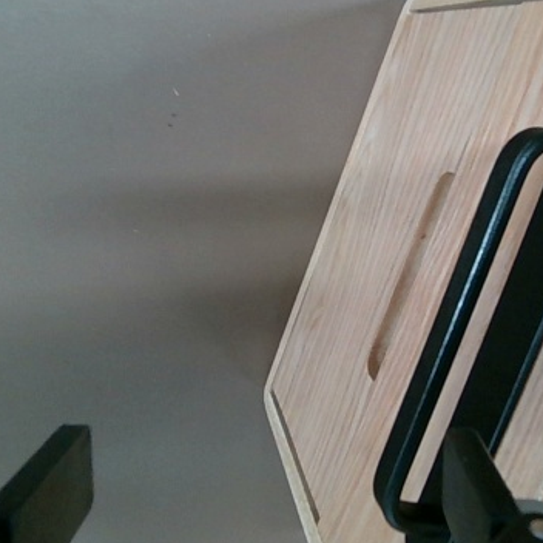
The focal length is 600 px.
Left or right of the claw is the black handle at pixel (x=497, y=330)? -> Right
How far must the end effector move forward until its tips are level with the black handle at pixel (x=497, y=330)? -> 7.3 centimeters
